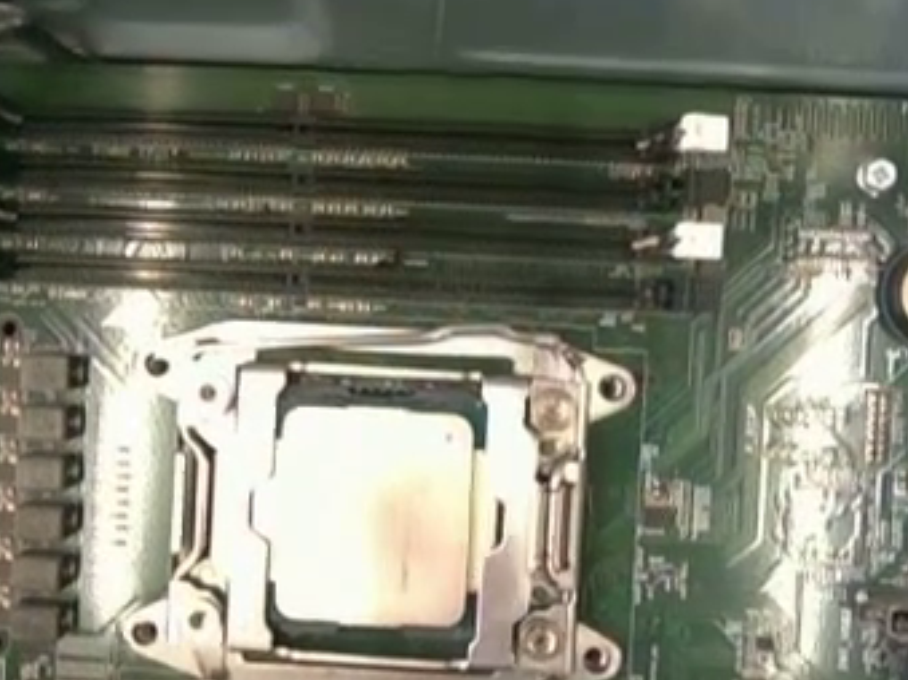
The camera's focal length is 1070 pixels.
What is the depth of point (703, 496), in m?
0.219
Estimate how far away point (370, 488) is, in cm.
21.2
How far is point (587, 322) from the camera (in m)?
0.219
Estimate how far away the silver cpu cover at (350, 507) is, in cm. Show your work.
Real span ≈ 8.1 cm
Opposite edges: (180, 500), (579, 518)
Span in the image = √((579 − 180)² + (518 − 500)²) = 399 px
Depth = focal length × real span ÷ span in the image = 1070 × 8.1 ÷ 399 = 21.7 cm
